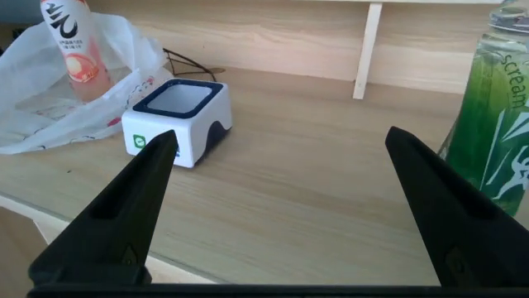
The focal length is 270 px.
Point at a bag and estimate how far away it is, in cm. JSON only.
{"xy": [31, 120], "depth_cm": 42.7}
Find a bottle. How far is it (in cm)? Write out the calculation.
Pixel: (67, 15)
Edges: (61, 52), (96, 38)
Size in pixels = √((96 - 61)² + (52 - 38)²) = 38 px
Real size ≈ 6.2 cm
Distance from the camera = focal length · real size / size in pixels = 270 · 6.2 / 38 = 44.1 cm
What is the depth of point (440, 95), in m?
0.487
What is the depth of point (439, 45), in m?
0.468
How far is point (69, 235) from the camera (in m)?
0.068
